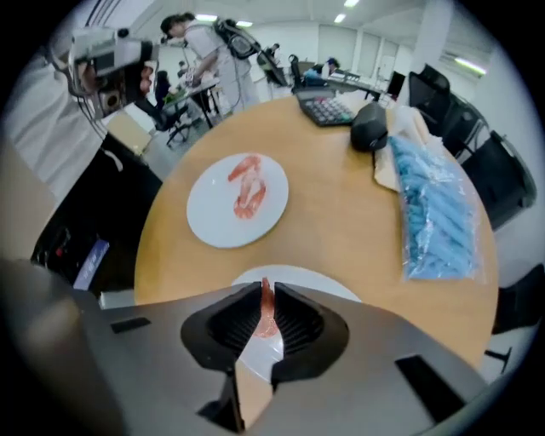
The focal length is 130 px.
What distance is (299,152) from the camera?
207 millimetres

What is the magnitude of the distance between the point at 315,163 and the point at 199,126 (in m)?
2.54

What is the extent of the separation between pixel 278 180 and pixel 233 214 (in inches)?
3.03

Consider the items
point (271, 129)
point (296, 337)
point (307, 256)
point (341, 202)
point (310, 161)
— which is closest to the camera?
point (296, 337)

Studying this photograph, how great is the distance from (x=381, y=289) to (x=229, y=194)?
0.24 m

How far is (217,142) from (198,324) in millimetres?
317

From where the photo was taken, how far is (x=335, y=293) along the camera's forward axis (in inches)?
4.31

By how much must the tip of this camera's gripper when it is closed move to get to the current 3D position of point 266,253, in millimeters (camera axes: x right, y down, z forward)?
(4, -13, 42)

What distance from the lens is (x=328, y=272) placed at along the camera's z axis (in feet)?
0.43

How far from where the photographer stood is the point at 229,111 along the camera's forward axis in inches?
87.39

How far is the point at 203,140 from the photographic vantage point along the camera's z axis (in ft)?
0.89

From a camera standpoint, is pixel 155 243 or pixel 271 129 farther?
pixel 271 129

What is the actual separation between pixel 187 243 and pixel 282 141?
24.0 cm

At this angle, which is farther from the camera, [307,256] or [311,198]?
[311,198]

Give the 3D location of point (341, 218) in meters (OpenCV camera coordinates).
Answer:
(0.092, -0.001, 0.153)

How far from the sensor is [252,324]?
0.09 m

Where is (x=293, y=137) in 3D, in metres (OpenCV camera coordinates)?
(0.047, -0.162, 0.226)

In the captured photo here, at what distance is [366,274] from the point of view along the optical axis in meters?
0.12

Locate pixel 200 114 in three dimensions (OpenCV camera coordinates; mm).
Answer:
(-1235, -1877, 1744)

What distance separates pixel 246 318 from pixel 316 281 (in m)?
0.07

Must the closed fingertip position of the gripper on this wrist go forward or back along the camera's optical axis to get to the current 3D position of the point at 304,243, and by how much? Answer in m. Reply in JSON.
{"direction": "forward", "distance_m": 0.041}

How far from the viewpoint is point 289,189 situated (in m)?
0.18

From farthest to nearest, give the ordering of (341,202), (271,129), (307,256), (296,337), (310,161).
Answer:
(271,129) > (310,161) > (341,202) > (307,256) > (296,337)

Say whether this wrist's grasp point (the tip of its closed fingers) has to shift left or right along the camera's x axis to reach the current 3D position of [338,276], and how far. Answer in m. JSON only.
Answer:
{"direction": "right", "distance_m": 0.084}

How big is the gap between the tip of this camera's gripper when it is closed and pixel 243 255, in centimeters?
5.2

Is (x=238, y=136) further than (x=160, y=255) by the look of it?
Yes

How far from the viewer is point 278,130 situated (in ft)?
0.79
